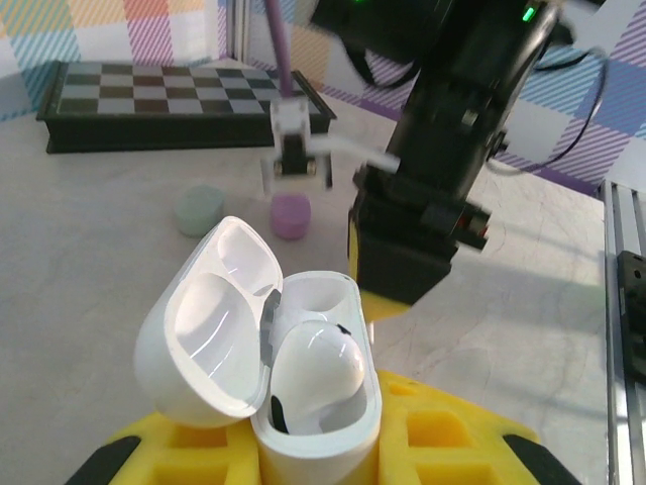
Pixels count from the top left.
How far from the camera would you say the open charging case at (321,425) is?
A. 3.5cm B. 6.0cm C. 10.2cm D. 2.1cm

B

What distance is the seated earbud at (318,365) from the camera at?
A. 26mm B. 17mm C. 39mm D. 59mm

D

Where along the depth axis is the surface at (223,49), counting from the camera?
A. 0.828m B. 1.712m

A

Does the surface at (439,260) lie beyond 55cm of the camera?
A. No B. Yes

A

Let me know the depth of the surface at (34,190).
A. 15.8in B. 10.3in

A

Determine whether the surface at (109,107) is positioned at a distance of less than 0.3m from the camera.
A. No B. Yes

A

